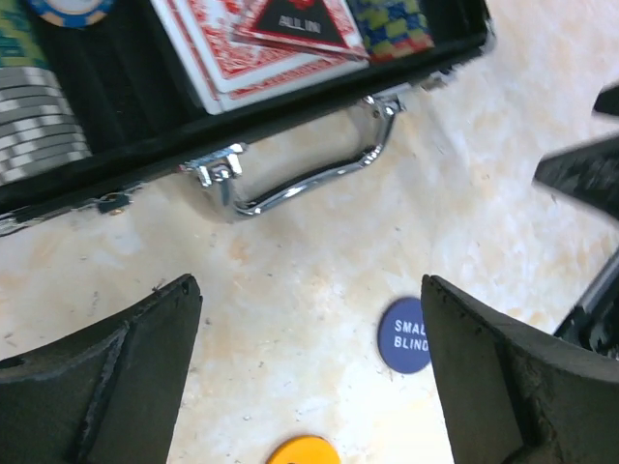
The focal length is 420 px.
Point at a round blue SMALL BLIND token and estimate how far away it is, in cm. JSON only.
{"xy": [400, 335], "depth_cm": 26.2}
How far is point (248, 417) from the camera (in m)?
0.222
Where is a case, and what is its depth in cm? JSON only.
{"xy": [156, 137], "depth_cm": 17.0}
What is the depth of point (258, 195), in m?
0.227
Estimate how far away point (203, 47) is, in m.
0.186
